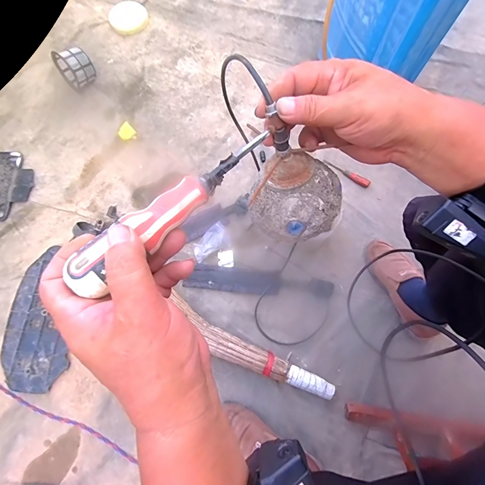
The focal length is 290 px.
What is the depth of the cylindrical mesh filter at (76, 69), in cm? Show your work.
Opposite edges: (52, 51), (79, 91)
True size ≈ 15.3 cm
Apparent size = √((79 − 52)² + (91 − 51)²) = 48 px
Distance from the camera = focal length × true size / apparent size = 290 × 15.3 / 48 = 92.4 cm
